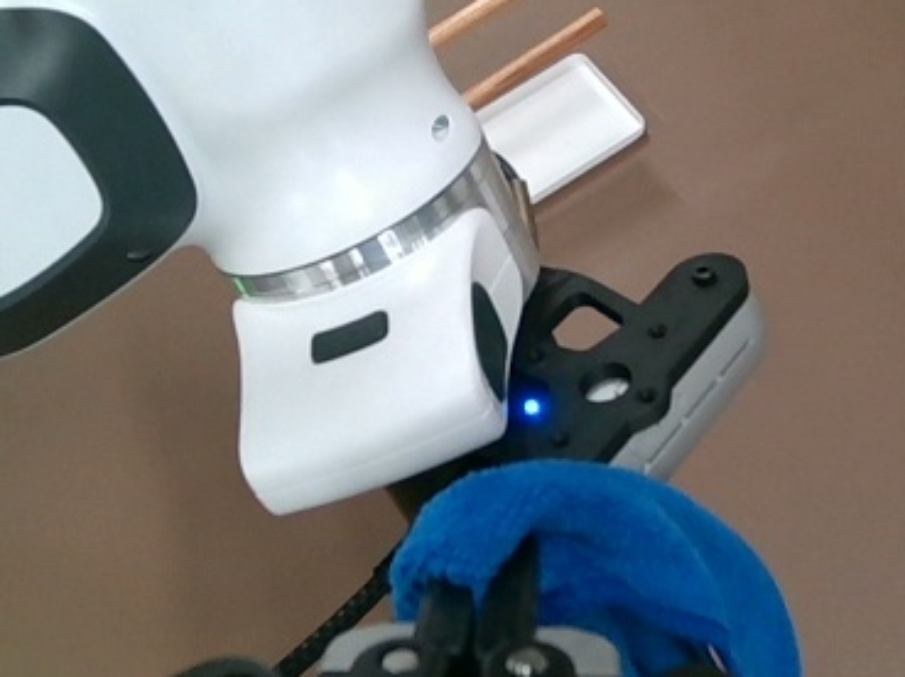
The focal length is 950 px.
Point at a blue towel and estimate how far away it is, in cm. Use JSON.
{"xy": [638, 567], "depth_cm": 15.3}
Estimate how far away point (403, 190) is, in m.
0.236
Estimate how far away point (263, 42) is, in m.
0.211
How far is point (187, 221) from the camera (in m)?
0.224
